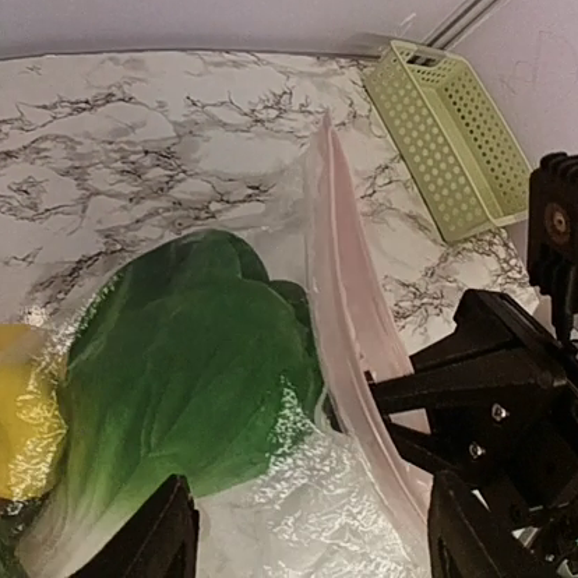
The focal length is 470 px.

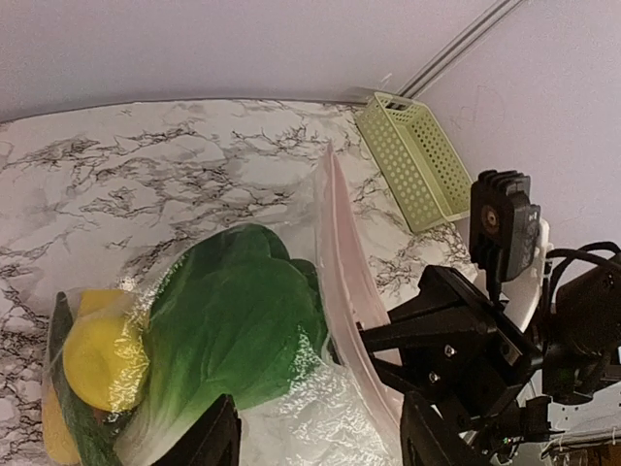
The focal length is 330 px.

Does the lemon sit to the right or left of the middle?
left
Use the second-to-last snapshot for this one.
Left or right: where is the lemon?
left
